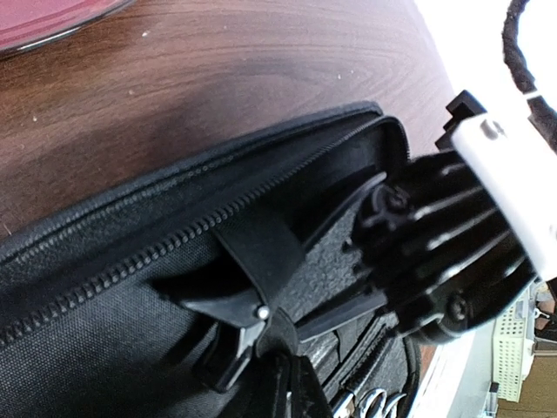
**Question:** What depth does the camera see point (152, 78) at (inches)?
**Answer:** ~3.7 in

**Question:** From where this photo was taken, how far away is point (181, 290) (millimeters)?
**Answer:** ~75 mm

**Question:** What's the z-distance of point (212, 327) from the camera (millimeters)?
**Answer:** ~86 mm

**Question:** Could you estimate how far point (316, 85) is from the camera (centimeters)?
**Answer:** ~16.2 cm

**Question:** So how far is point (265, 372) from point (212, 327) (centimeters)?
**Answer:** ~2.2 cm

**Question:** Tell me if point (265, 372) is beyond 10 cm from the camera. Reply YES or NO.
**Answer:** NO

